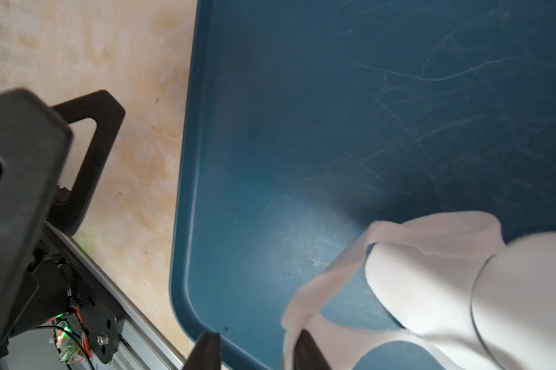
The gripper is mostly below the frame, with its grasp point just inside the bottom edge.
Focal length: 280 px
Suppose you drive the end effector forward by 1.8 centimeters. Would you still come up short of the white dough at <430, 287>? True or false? True.
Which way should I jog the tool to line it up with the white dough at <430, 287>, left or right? Right.
